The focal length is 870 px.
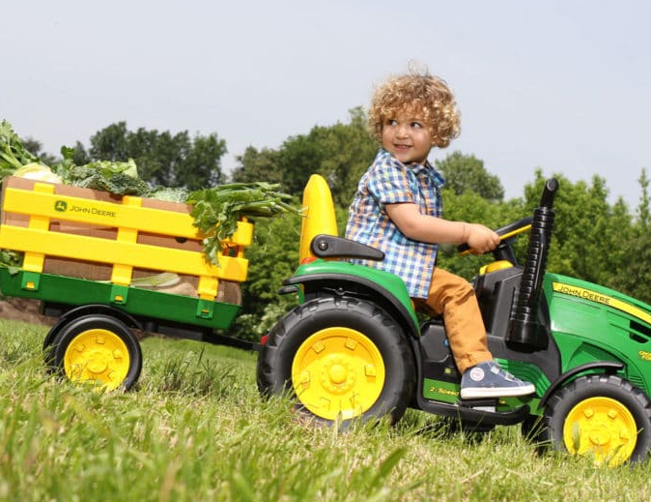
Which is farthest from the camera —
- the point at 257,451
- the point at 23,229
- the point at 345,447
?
the point at 23,229

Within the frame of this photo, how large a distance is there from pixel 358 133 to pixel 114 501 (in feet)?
183

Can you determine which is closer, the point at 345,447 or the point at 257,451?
the point at 257,451

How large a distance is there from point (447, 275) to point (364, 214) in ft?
1.95

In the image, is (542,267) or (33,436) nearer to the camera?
(33,436)

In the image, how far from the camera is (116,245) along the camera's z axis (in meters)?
5.20

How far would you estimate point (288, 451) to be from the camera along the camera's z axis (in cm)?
331

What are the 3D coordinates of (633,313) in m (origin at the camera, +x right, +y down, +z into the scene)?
(1.83, 0.37, 5.13)

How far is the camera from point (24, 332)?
28.0 ft

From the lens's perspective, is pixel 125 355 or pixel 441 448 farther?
pixel 125 355

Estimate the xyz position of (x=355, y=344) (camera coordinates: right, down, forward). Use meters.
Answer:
(0.16, 0.50, 4.64)

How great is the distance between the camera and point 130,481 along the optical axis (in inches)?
86.9

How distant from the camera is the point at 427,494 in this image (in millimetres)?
2775

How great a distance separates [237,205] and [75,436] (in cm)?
271

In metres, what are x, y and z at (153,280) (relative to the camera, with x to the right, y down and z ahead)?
(-1.04, 0.17, 5.24)

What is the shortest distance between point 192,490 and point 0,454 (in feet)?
1.70

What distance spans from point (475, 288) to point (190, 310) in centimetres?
173

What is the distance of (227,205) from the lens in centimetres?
514

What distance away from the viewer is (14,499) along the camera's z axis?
1.99 metres

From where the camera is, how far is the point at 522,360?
501 centimetres

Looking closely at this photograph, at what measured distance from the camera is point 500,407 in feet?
16.3

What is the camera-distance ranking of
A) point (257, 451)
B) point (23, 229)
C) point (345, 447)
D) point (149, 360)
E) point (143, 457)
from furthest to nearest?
point (149, 360), point (23, 229), point (345, 447), point (257, 451), point (143, 457)

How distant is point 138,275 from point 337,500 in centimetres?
309
